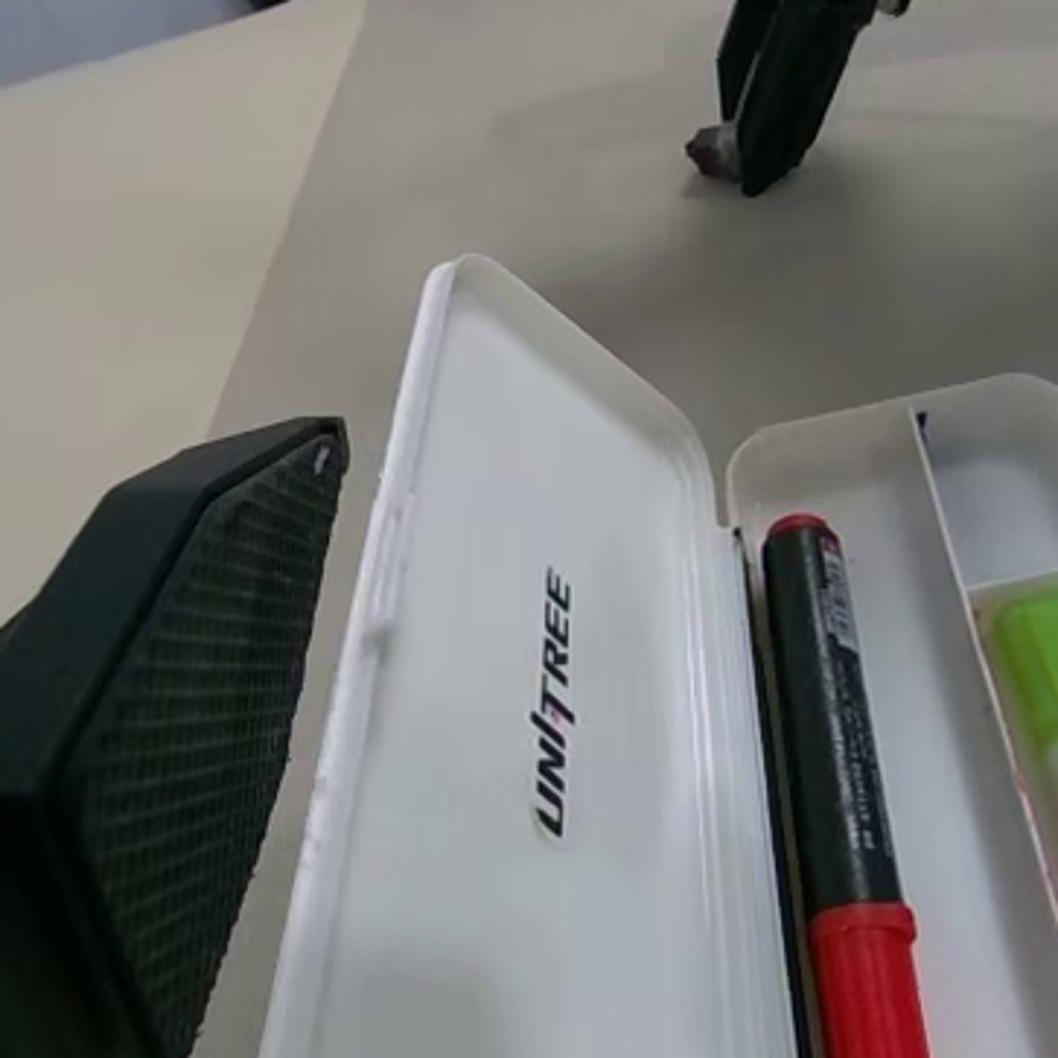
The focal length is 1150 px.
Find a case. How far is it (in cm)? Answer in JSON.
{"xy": [534, 896], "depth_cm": 16.8}
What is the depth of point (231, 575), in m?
0.075
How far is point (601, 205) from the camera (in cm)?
41.4
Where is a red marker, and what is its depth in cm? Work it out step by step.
Location: (858, 925)
Edge pixels: (794, 808), (880, 795)
Size in pixels = √((880 − 794)² + (808 − 795)²) = 87 px
Actual size ≈ 1.6 cm
Distance from the camera = focal length × actual size / size in pixels = 1150 × 1.6 / 87 = 21.1 cm
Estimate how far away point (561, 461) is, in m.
0.240
